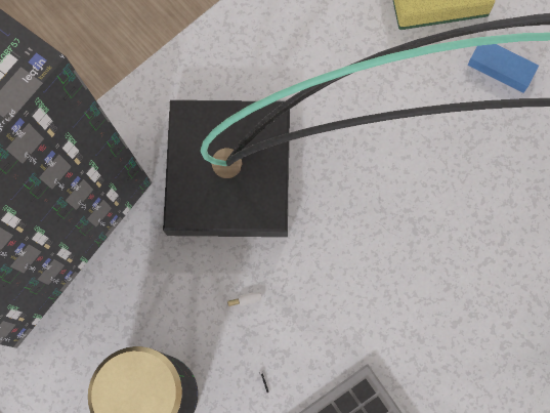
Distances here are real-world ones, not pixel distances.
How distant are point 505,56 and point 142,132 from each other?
365mm

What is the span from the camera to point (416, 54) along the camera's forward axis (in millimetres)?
503

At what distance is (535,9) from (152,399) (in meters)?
0.538

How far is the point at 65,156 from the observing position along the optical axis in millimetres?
597

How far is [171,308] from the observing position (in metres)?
0.765

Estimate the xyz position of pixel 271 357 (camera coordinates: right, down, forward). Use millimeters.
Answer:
(-3, 139, 751)

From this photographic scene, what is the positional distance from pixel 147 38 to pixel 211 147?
2.909ft

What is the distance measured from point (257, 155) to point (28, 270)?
232 mm

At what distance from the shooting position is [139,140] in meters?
0.806

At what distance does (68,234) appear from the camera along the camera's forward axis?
69.4cm

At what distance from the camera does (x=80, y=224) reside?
70.4 centimetres

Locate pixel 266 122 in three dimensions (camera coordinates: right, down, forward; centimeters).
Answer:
(-0.7, -7.3, 70.8)

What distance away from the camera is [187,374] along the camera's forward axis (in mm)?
706

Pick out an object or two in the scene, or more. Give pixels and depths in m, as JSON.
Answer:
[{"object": "block", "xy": [504, 66], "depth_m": 0.794}, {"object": "plug", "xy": [246, 299], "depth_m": 0.755}]

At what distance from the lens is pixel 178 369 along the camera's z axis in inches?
26.11
